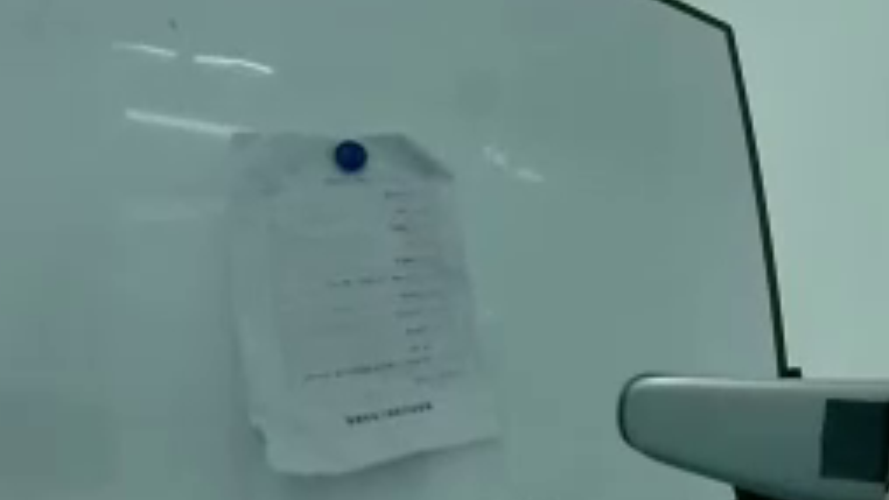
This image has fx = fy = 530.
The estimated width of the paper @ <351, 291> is 211 millimetres.
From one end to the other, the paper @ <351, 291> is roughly 302 millimetres.
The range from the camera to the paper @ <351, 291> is 455 millimetres.
